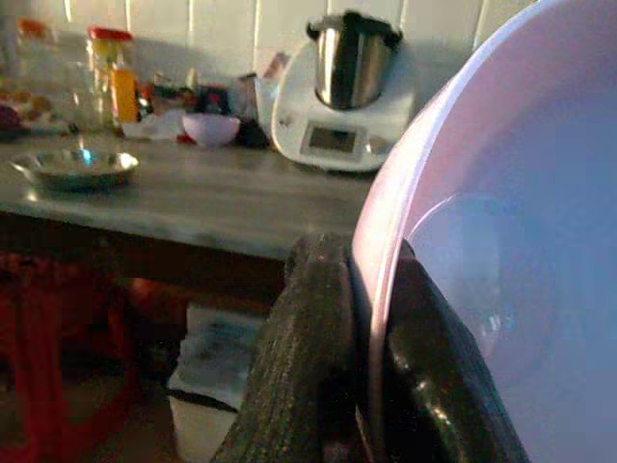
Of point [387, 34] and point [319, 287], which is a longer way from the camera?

Comparing point [319, 287] and point [387, 34], the more distant object is point [387, 34].

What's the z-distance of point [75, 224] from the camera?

Relative to the camera, point [75, 224] sits at a depth of 49.1 cm.

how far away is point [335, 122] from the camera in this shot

Point [335, 122] has a depth from the camera of 80.5 cm.

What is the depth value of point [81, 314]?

The estimated depth of point [81, 314] from the camera is 83.1 cm.

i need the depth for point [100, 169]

Seen from the camera, point [100, 169] lies at a depth of 58.8 cm.

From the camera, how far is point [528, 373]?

The distance between the camera and point [528, 373] comes out to 13.8 cm.

